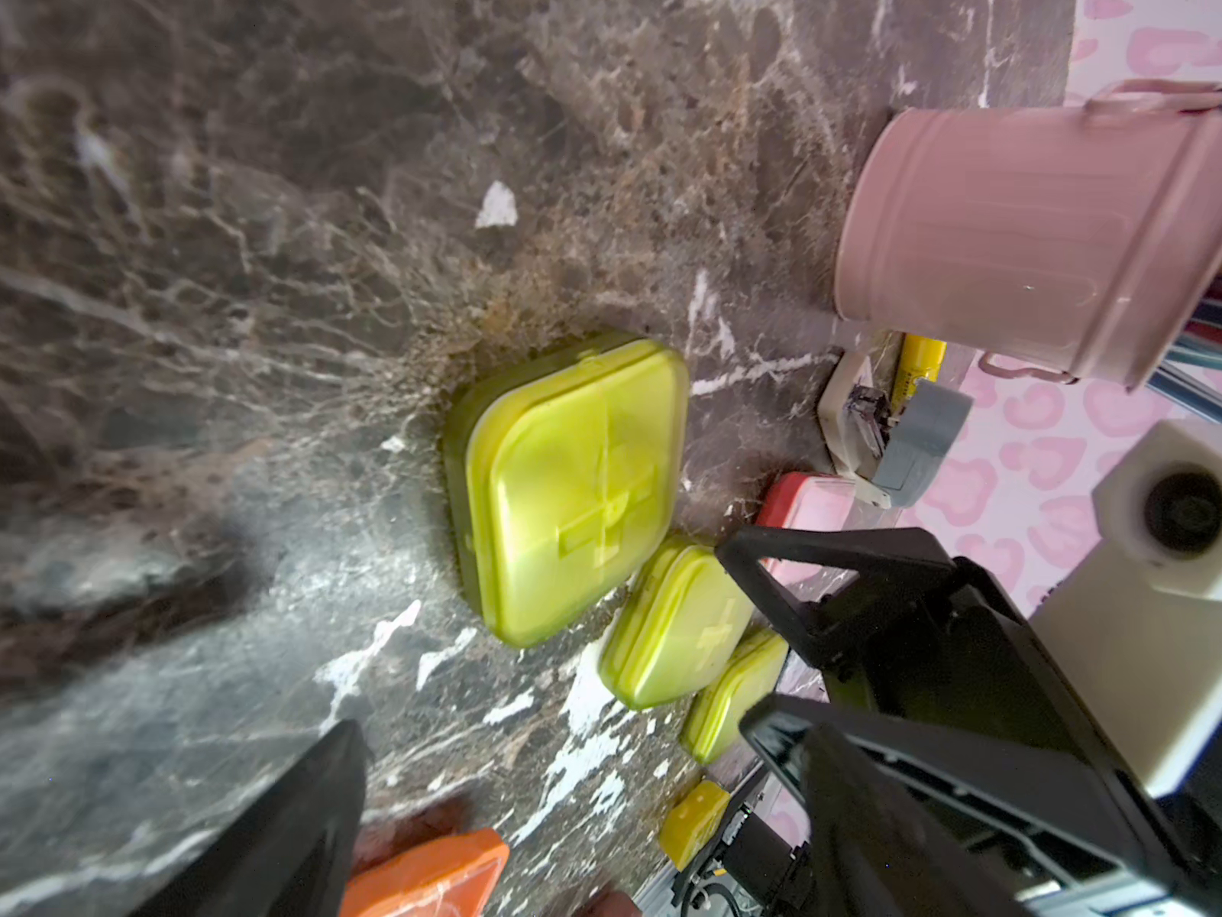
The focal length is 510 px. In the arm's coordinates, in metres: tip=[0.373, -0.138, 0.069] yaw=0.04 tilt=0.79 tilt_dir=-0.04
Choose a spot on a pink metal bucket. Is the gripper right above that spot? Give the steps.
Pink metal bucket: at (1039, 238)
Where the gripper would land: (420, 584)
Error right in the picture ≈ 0.218 m
Error up in the picture ≈ 0.061 m
Picture right, in the arm's axes = (cos(yaw), sin(yaw)) = (cos(0.04), sin(0.04)) = (0.999, 0.040)
Picture up, in the arm's axes = (-sin(yaw), cos(yaw)) = (-0.040, 0.999)
Move = error right × picture right + error up × picture up = 0.218 × (0.999, 0.040) + 0.061 × (-0.040, 0.999) = (0.215, 0.070) m
New position = tip + move = (0.373, -0.138) + (0.215, 0.070) = (0.588, -0.068) m
Length of the move = √(0.215² + 0.070²) = 0.226 m
Lined up (within 0.02 m)? 0.226 ≥ 0.02, so no
